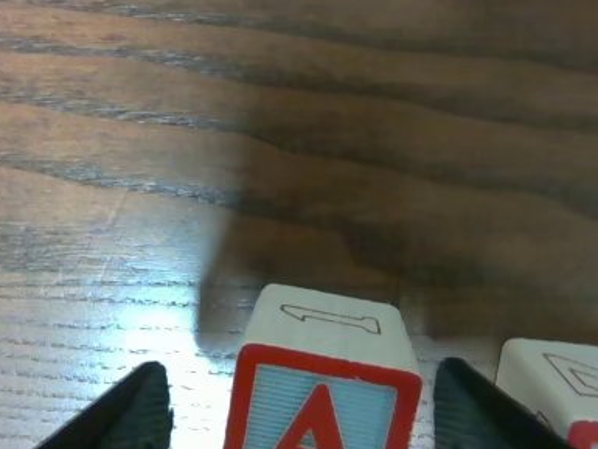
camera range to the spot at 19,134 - 106 mm.
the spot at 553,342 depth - 106 mm.
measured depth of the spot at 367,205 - 105 mm.
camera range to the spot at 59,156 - 107 mm.
